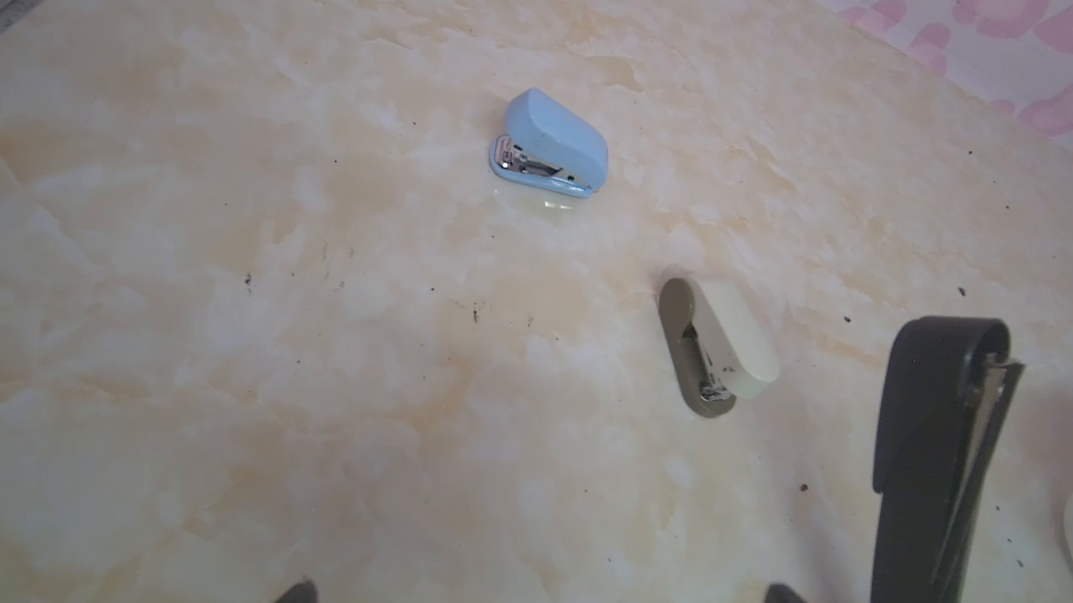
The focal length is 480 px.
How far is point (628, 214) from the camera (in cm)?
27.7
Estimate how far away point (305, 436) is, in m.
0.184
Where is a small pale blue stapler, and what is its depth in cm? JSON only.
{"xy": [550, 153], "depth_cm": 24.2}
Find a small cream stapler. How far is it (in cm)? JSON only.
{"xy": [718, 342], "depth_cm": 22.0}
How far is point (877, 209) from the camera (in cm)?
35.2
